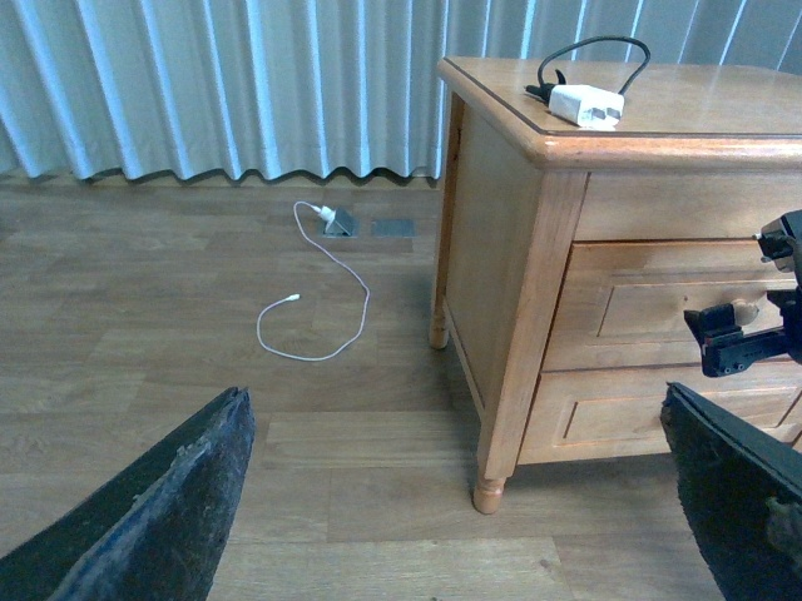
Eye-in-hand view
Prompt: please estimate depth for the charger at (x=588, y=107)
1. 77.4 cm 2. 54.0 cm 3. 37.7 cm
Response: 3.

Prompt: I'm aiming for the charger at (x=588, y=107): left or right from here?
1. left 2. right
Response: 2.

Prompt: In the eye-in-hand camera, how far vertically is the charger at (x=588, y=107) from the gripper's approach line?
Response: 1.3 cm up

